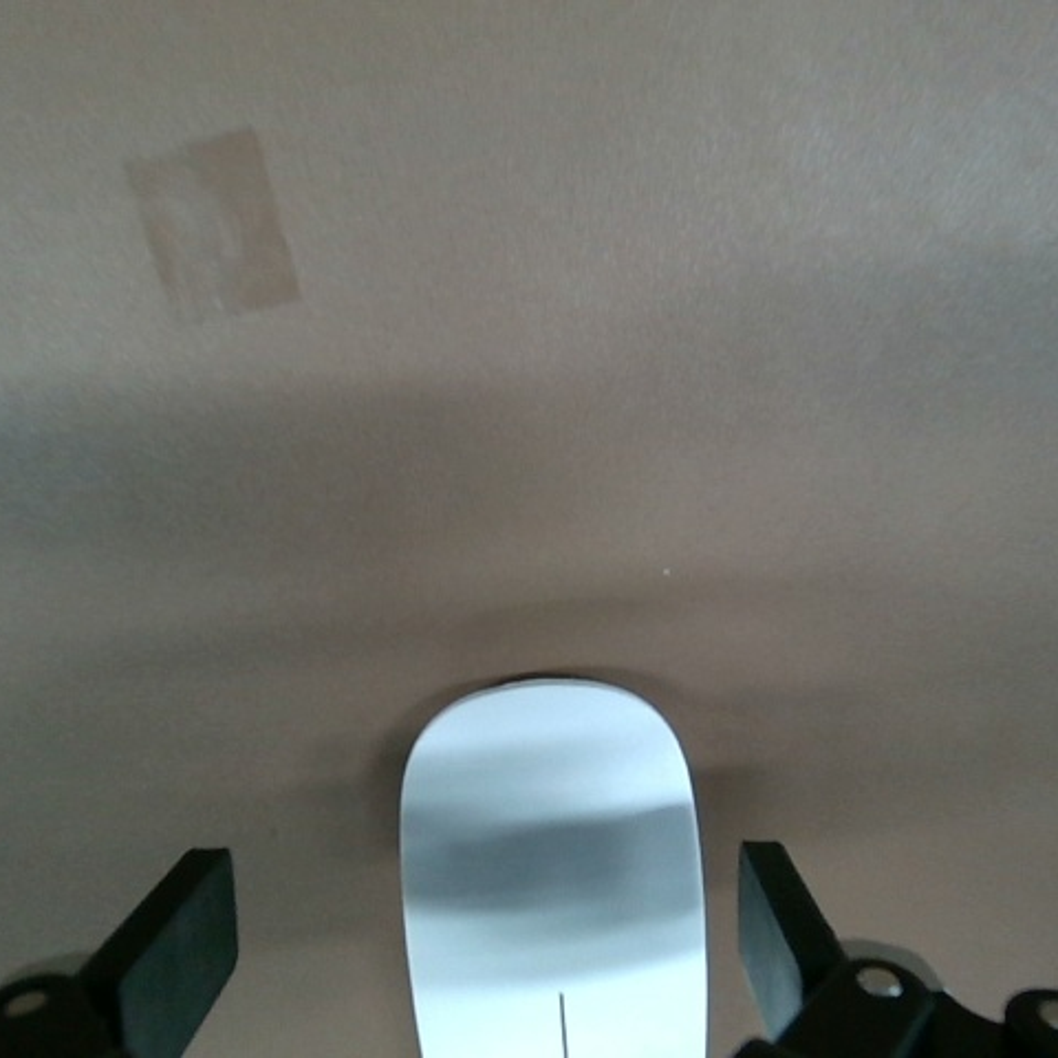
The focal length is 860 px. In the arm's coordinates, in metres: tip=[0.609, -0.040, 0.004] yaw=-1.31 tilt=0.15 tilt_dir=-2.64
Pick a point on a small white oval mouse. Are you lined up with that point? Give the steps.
Small white oval mouse: at (549, 836)
Spot straight below the gripper: (491, 858)
Offset right in the picture ≈ 0.011 m
Offset up in the picture ≈ 0.003 m
Picture right, in the arm's axes = (cos(yaw), sin(yaw)) = (cos(-1.31), sin(-1.31)) = (0.258, -0.966)
Picture up, in the arm's axes = (-sin(yaw), cos(yaw)) = (0.966, 0.258)
Move = offset right · picture right + offset up · picture up = 0.011 · (0.258, -0.966) + 0.003 · (0.966, 0.258) = (0.006, -0.010) m
Target = tip + move = (0.609, -0.040) + (0.006, -0.010) = (0.615, -0.050) m
Length of the move = √(0.006² + (-0.010)²) = 0.012 m
Lined up (within 0.02 m)? 0.012 < 0.02, so yes
